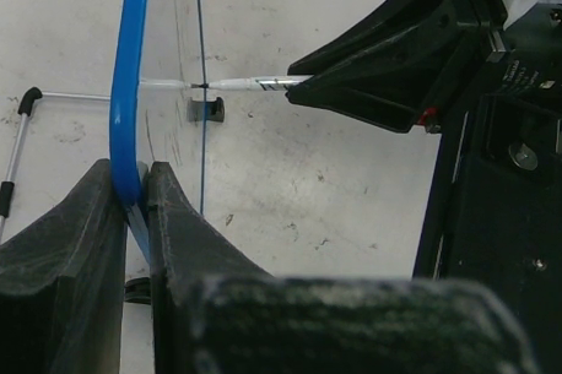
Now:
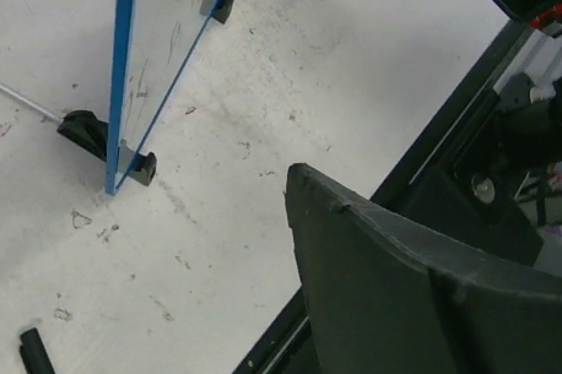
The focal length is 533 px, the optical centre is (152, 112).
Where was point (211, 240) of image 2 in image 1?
hidden
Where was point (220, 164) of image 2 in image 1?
[276, 257]
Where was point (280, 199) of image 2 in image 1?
[343, 262]
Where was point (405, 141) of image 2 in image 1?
[432, 146]
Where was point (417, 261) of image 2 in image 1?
on the gripper
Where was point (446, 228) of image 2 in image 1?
[506, 212]
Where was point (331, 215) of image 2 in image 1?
on the gripper
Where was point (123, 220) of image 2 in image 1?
hidden
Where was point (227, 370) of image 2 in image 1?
out of view
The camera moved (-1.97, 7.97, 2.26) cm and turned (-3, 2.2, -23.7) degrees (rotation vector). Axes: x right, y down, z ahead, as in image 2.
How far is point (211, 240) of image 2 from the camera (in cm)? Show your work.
In image 1: hidden, so can't triangulate
Depth: about 38.3 cm
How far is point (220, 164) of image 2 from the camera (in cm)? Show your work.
In image 1: (276, 257)
Lens distortion: small
Without the rotation = (276, 257) rotated by (3, -2.2, 23.7) degrees = (192, 260)
Disparity in y = 260 - 164 = 96 px
Pixels from centre = 260 - 112 = 148 px
Depth = (focal length * move down - pixels from centre * move ahead) / disparity = (533 * 7.97 - 148 * 2.26) / 96 = (4248.01 - 334.48) / 96 = 3913.53 / 96 = 40.8 cm
